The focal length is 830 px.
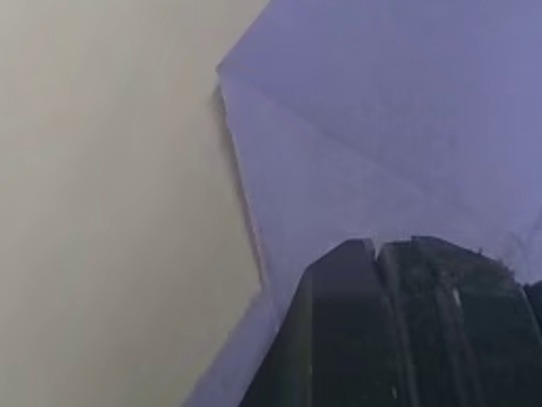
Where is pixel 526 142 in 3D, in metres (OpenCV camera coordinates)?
(0.033, -0.008, 0.104)

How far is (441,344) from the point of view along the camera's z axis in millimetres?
66

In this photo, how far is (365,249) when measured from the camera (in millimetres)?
82

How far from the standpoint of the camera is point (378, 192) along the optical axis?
102mm

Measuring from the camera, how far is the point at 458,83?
0.108 metres

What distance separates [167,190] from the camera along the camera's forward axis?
0.347 ft

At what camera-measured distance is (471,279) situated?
74 millimetres

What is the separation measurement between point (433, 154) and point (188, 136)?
1.24 inches

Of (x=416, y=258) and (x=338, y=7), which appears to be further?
(x=338, y=7)

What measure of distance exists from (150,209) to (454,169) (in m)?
0.038

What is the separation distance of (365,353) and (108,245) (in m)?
0.048

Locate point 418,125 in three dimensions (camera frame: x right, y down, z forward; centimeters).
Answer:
(1.9, -1.0, 10.6)

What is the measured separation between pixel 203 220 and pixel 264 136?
1.4 cm

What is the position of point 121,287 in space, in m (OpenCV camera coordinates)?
(-0.018, 0.010, 0.101)

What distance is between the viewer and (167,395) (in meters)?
0.092

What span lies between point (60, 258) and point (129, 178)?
0.013m

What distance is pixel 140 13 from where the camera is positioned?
11.9 cm

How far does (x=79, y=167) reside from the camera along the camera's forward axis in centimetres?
10.9
